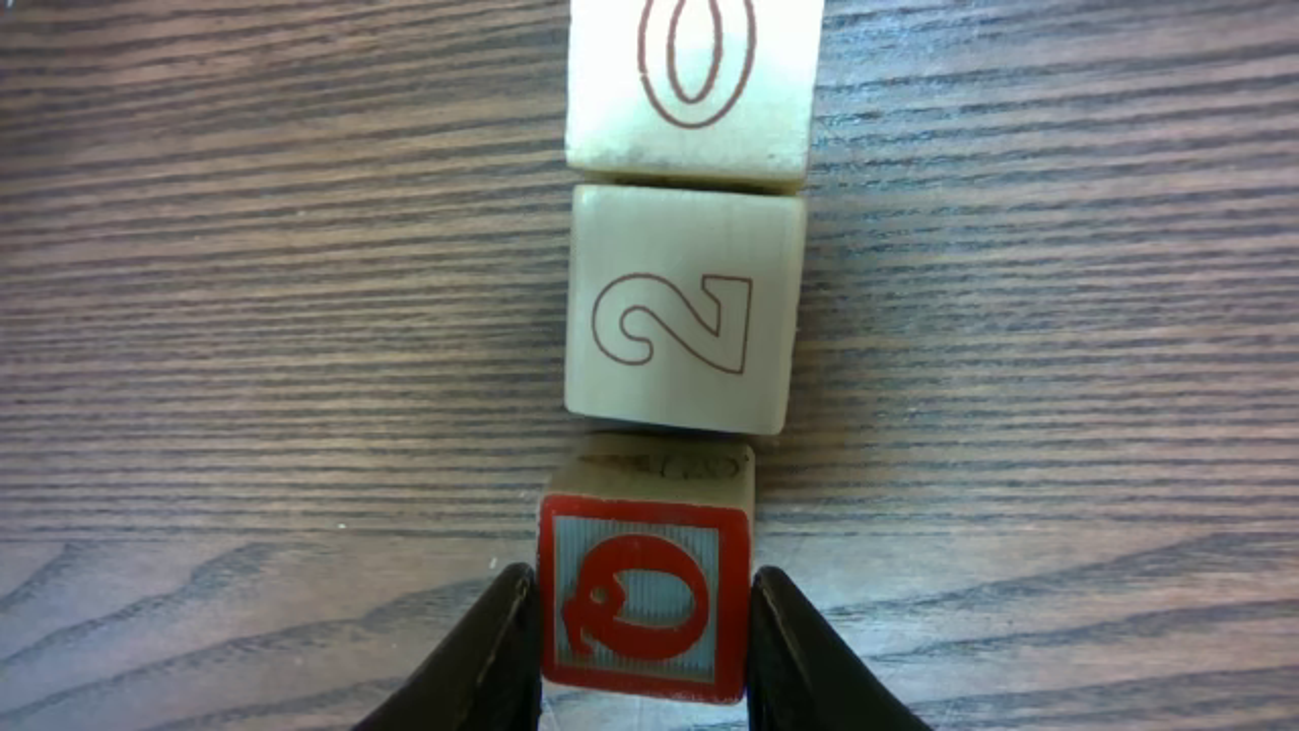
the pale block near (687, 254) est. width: 1 inch
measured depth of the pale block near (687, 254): 3 inches
